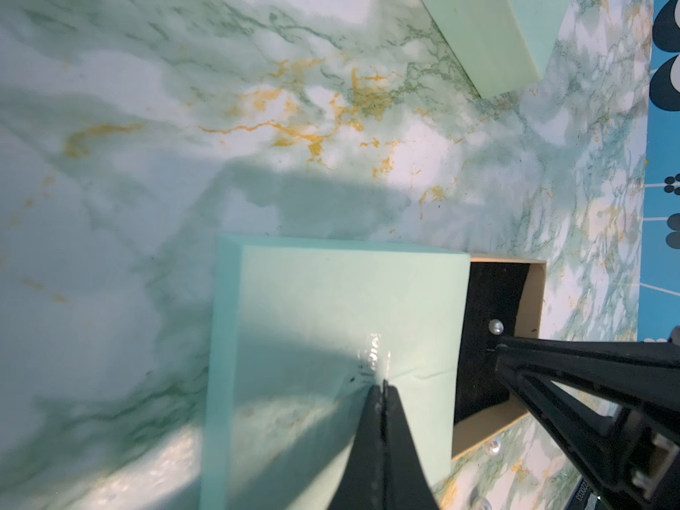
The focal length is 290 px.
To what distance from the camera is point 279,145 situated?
0.352 feet

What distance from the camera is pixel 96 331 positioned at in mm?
89

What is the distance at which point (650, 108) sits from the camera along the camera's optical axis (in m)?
0.398

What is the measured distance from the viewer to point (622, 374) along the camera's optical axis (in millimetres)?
110

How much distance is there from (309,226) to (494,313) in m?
0.116

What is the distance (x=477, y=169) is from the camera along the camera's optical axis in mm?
169

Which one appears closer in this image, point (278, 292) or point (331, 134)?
point (278, 292)

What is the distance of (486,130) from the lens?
17.0 cm

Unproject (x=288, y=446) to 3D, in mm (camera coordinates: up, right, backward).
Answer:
(-50, -14, -85)

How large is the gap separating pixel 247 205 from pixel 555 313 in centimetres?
28.8

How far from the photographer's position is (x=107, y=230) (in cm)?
8.7

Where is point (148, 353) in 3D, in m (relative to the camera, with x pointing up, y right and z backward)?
(-0.028, -0.057, -0.095)

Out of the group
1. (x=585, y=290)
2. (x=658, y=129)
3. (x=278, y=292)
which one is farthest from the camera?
(x=658, y=129)

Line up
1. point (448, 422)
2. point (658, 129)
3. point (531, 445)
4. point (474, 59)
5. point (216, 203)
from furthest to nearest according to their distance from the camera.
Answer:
point (658, 129), point (531, 445), point (474, 59), point (448, 422), point (216, 203)

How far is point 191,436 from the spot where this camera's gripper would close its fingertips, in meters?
0.061

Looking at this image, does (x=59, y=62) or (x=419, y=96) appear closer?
(x=59, y=62)

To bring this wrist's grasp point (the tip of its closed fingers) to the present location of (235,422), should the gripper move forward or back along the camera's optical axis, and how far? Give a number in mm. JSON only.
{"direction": "back", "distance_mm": 20}

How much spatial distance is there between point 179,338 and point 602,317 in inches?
18.06

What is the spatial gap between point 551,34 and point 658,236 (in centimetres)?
53.0

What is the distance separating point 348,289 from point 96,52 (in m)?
0.090

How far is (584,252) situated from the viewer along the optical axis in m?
0.281

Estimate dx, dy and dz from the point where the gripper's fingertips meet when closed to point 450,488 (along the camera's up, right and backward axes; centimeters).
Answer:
(-9.7, 6.3, -9.0)

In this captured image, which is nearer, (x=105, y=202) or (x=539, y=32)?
(x=105, y=202)

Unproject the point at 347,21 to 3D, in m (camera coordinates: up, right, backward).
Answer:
(0.091, 0.004, -0.115)

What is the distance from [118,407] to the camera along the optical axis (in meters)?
0.093

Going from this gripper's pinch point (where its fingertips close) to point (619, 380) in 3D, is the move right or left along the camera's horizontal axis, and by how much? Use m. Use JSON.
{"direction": "right", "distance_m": 0.103}
